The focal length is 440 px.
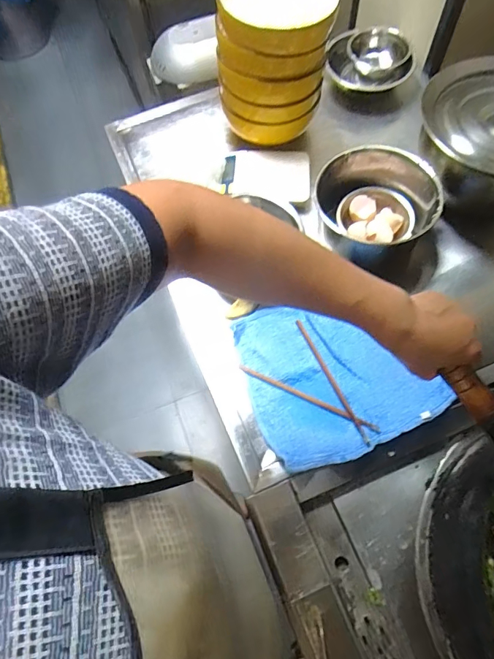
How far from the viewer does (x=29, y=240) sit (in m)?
0.230

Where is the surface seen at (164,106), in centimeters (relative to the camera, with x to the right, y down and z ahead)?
(-17.8, -47.8, 94.2)

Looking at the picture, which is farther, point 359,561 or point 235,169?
point 235,169

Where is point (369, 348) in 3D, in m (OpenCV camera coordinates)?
(0.192, 0.029, 0.689)

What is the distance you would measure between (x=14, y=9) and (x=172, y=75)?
4.512 ft

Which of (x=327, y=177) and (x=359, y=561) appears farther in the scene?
(x=327, y=177)

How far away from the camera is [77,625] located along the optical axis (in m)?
0.183

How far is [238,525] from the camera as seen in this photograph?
0.414m

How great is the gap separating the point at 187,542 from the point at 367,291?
0.248 m

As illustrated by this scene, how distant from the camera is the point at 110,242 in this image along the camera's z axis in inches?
10.53

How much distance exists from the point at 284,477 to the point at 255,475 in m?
0.042

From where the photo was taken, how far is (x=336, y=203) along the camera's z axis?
786 mm

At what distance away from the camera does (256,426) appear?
2.154 ft

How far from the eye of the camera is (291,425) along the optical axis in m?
0.647

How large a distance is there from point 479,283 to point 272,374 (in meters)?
0.477

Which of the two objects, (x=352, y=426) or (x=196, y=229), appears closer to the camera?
(x=196, y=229)

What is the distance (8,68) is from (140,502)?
2.492 meters

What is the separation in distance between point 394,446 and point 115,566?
51.8cm

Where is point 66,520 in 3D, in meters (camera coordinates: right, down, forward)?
(-0.080, 0.085, 0.196)

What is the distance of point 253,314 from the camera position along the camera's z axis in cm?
72.4

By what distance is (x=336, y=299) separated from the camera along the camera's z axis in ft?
1.238

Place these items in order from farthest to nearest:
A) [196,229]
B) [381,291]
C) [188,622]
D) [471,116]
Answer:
[471,116], [381,291], [196,229], [188,622]

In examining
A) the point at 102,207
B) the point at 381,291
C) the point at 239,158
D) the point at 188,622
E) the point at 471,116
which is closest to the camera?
the point at 188,622
